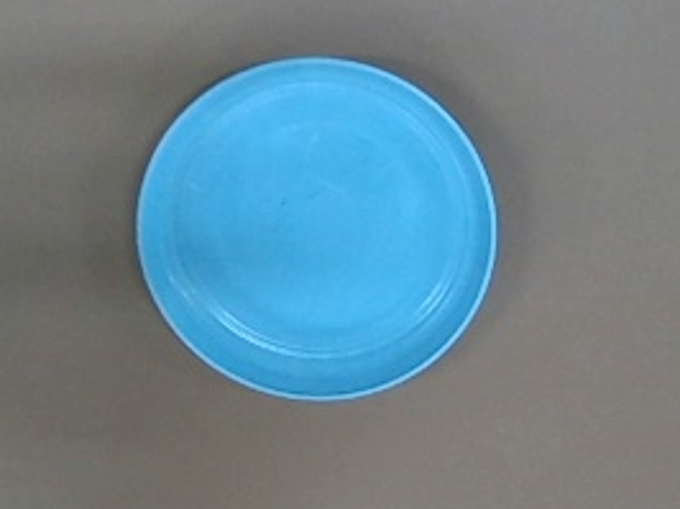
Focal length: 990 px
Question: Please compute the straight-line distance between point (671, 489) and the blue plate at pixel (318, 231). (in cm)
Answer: 27.4 centimetres

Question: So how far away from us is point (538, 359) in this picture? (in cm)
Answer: 59.0 centimetres

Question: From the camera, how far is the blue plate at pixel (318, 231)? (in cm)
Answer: 56.6 centimetres

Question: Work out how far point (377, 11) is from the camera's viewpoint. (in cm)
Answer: 53.0 centimetres

